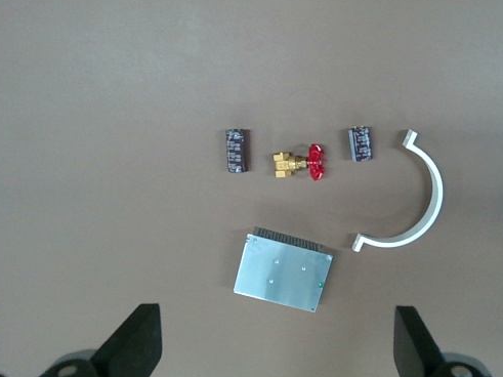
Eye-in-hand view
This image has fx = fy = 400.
1. Test item: indicate whether the red handwheel near (317, 162) is located left or right of the gripper.
Right.
2. Is the flat silver metal box near (280, 269) still farther away than 20 cm along the line the tool tip is pointing?
Yes.
3. Report the red handwheel near (317, 162)'s offset above or below the gripper's aim line in the gripper frame.
4.9 cm up.
4. How far ahead of your fingertips is the red handwheel near (317, 162), counting only the way the gripper faces?
Roughly 40.2 cm.
